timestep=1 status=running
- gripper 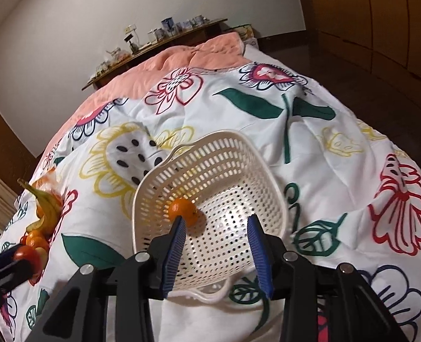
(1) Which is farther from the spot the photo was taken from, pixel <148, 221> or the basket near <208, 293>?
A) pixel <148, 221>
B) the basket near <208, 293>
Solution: A
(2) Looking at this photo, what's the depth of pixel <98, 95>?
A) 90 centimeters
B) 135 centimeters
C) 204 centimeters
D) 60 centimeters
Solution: A
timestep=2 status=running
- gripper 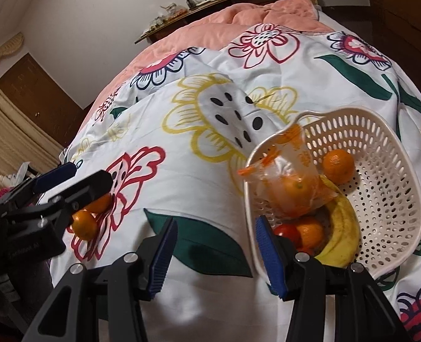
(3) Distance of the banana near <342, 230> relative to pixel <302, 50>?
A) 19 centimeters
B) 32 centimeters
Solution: B
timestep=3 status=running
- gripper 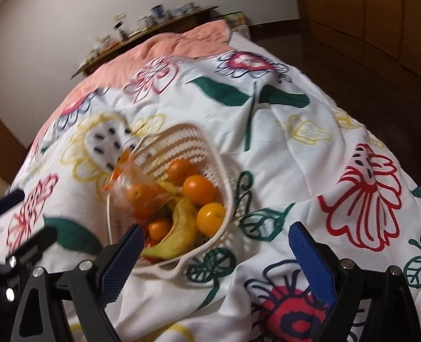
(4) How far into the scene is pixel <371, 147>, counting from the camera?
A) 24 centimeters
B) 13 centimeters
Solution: A
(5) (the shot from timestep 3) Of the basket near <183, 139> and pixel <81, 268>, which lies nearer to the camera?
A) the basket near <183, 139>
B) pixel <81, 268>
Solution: B
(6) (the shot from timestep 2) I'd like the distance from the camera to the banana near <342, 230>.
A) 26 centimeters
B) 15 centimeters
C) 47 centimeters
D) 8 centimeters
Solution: B
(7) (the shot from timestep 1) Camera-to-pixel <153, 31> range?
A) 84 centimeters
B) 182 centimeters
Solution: B
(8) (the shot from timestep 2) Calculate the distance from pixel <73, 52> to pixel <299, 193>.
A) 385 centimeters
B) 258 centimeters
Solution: A
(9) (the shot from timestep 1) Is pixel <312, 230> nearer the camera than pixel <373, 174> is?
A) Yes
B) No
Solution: A
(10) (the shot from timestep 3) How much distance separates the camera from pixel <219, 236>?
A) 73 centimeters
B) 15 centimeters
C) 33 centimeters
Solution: B
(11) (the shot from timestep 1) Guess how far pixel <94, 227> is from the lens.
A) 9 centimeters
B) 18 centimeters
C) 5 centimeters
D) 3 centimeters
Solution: B
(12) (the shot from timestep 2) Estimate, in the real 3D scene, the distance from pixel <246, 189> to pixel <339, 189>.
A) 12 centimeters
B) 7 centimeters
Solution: A
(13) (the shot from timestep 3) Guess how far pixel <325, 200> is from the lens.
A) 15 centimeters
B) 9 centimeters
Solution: A
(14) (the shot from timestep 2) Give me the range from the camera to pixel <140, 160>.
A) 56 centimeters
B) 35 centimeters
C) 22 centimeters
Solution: C
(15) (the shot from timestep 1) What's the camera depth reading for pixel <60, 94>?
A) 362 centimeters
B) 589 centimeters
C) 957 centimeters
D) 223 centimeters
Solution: D
